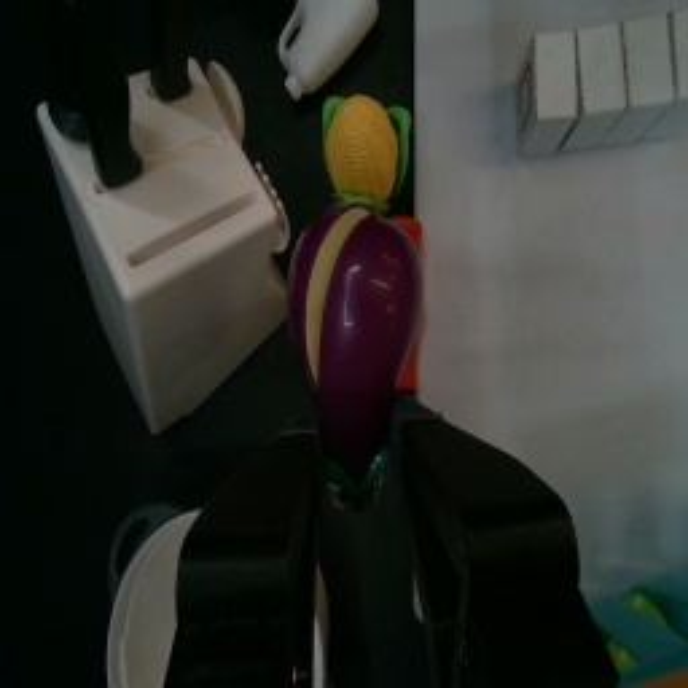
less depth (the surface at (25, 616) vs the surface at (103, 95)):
the surface at (103, 95)
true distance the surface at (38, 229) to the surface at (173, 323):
20.1 cm
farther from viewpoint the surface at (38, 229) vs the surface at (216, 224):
the surface at (38, 229)
